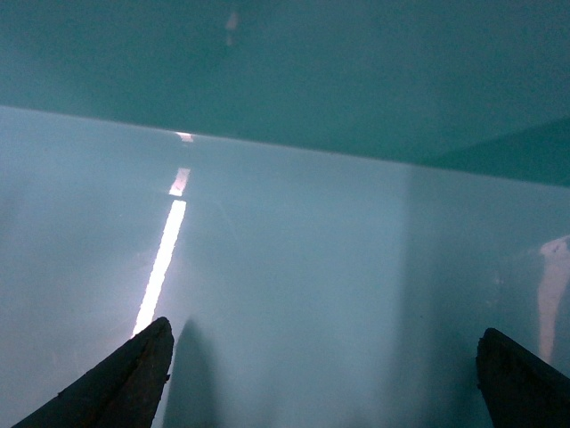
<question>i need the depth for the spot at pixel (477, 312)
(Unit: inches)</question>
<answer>3.9 inches</answer>
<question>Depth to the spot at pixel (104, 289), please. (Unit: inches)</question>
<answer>4.2 inches</answer>
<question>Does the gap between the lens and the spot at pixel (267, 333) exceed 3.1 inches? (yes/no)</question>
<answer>yes</answer>
